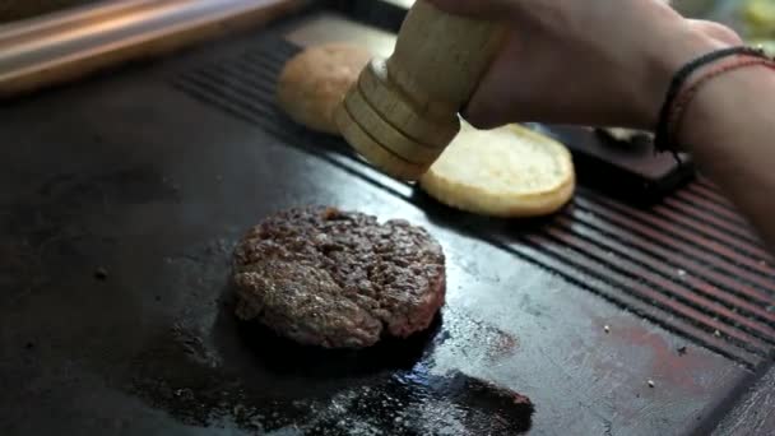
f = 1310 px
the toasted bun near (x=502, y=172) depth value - 88cm
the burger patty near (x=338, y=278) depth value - 72cm
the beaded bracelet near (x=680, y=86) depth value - 56cm
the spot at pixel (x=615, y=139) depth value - 93cm
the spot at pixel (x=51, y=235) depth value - 76cm
